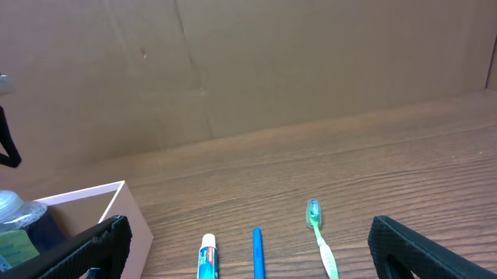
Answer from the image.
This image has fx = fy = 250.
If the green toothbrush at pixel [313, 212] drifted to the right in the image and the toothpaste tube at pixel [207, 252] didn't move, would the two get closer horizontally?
no

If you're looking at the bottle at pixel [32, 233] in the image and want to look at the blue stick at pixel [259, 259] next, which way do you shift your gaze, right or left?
right

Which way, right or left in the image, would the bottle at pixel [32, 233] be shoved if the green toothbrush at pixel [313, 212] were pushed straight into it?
left

